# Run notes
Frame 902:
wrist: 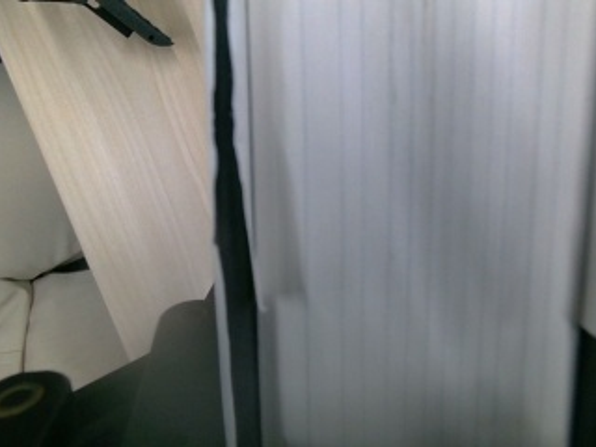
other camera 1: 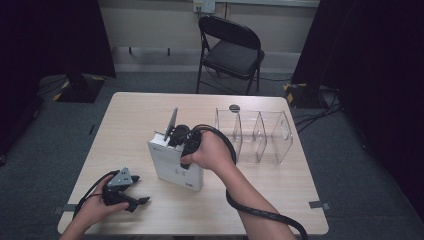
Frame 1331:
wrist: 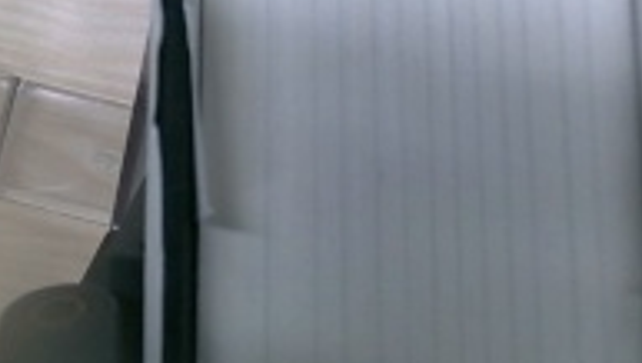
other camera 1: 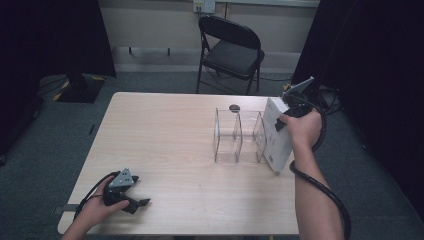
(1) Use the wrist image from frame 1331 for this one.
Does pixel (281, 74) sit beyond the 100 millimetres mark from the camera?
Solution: No
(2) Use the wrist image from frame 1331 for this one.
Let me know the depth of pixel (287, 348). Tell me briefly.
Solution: 64 millimetres.
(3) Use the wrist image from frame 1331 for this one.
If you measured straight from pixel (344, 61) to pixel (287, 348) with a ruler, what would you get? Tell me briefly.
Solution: About 26 millimetres apart.
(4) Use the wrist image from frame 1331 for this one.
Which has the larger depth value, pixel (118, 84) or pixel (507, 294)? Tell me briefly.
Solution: Pixel (118, 84) sits farther back.
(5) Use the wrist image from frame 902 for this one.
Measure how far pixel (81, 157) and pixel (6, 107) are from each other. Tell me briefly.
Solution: They're about 143 millimetres apart.
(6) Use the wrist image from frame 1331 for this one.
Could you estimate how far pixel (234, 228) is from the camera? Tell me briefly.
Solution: That's 64 millimetres.
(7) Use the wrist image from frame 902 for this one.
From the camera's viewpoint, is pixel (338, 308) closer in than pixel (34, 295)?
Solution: Yes
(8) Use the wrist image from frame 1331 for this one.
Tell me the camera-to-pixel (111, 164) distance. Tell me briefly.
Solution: It's 272 millimetres away.
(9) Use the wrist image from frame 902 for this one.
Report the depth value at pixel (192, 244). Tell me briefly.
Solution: Around 257 millimetres.
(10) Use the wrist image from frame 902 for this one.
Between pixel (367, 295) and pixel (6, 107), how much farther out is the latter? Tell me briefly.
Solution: Around 278 millimetres, I think.
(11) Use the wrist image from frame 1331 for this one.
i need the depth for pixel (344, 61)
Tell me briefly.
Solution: Pixel (344, 61) sits about 64 millimetres away.
